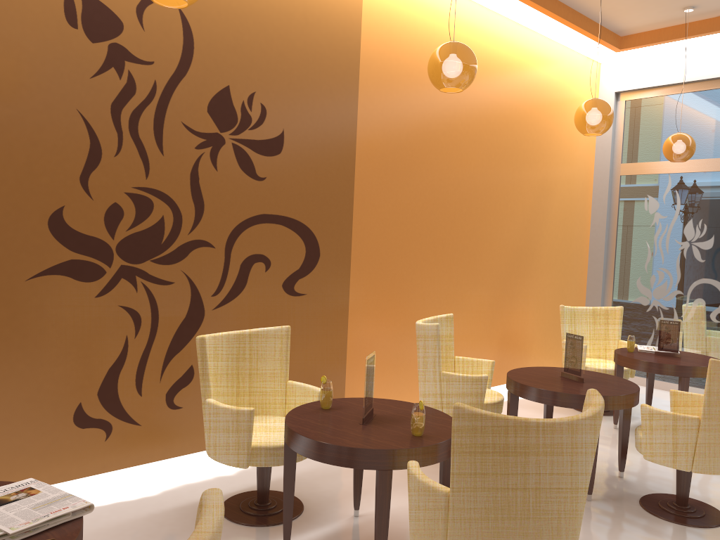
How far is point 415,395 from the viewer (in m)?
5.70

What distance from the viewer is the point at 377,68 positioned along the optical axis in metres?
5.10

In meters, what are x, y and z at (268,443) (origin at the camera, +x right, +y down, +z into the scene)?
(-0.49, 0.93, 3.36)

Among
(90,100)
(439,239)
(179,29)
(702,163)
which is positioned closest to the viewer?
(90,100)

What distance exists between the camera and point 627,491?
4118mm

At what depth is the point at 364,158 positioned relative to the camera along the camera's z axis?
5068mm

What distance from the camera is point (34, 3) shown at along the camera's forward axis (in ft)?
11.0

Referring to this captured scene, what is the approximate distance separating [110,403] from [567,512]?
2.72 metres

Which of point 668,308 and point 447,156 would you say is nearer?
point 447,156

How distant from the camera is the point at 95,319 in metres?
3.68

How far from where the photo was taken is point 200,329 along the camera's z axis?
415 cm

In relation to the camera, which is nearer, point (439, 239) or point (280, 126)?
point (280, 126)

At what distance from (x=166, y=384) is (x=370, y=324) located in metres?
1.83

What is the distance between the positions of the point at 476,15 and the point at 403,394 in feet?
11.9

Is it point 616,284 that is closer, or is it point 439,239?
point 439,239

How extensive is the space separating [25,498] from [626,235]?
7101 mm

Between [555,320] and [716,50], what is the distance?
3406 mm

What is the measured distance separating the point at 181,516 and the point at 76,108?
2.36 metres

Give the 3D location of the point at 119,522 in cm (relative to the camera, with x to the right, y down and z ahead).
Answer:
(-130, 136, 337)

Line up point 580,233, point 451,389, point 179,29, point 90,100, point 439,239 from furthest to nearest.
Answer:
point 580,233 → point 439,239 → point 451,389 → point 179,29 → point 90,100

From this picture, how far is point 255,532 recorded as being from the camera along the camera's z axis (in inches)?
131

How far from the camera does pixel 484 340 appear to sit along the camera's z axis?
252 inches

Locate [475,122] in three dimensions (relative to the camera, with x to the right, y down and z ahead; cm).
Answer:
(112, -143, 604)
